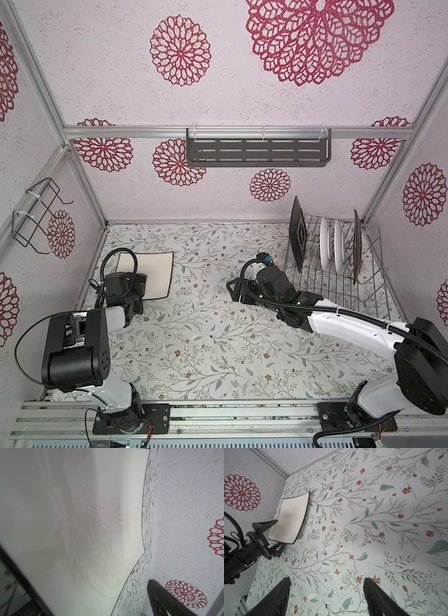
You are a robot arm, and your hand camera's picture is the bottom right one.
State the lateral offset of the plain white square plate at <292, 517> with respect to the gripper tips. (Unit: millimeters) Best guess: 154 mm left.
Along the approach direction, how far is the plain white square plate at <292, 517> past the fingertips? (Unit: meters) 0.348 m in the pointing direction.
